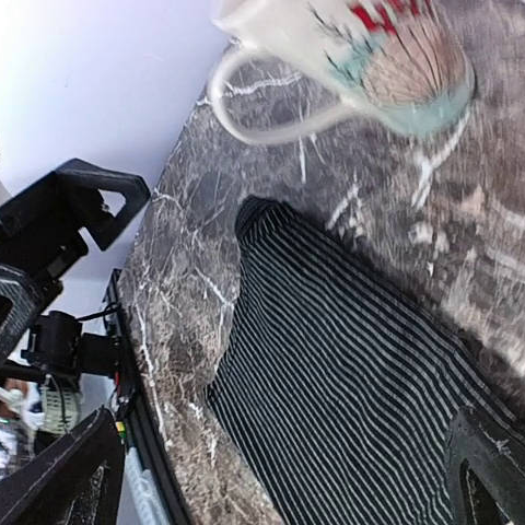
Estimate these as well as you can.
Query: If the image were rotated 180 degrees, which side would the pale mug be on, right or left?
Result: left
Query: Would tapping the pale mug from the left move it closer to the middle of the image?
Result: no
